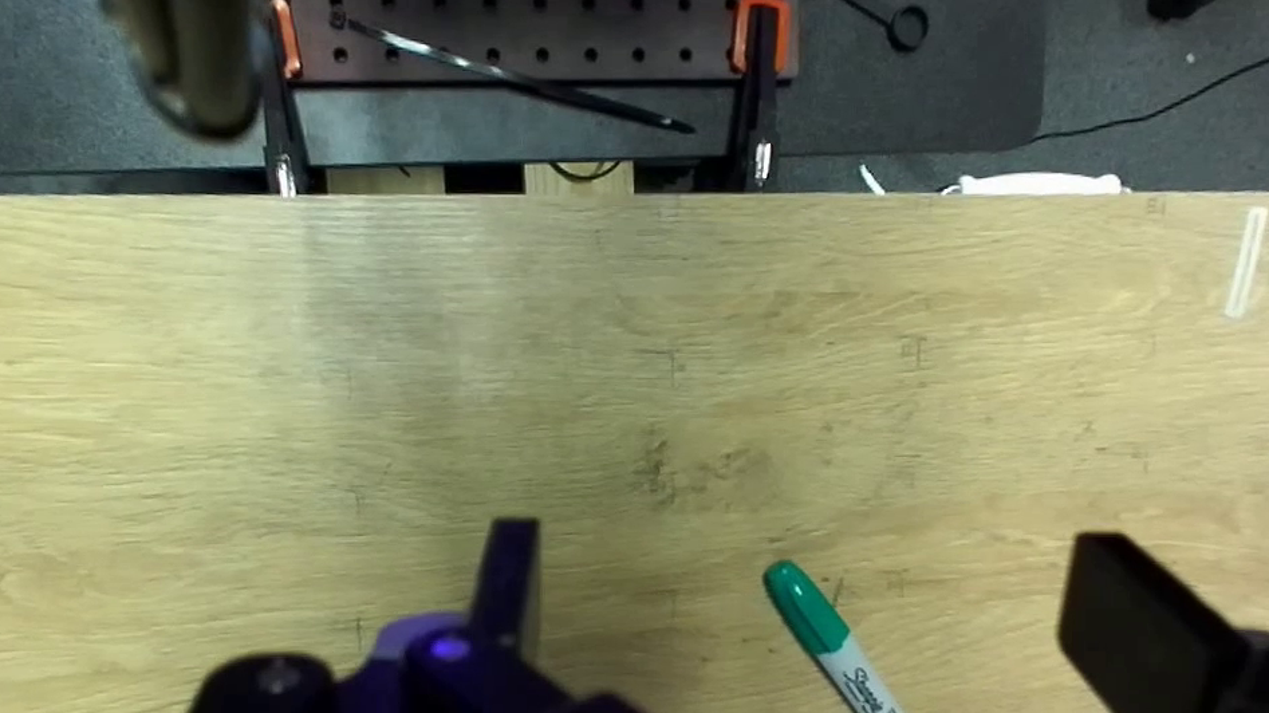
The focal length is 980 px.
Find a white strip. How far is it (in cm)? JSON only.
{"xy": [1246, 262], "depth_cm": 51.8}
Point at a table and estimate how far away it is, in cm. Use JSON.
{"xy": [134, 387], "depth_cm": 43.3}
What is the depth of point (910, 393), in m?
0.496
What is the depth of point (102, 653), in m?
0.452
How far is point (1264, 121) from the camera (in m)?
1.496
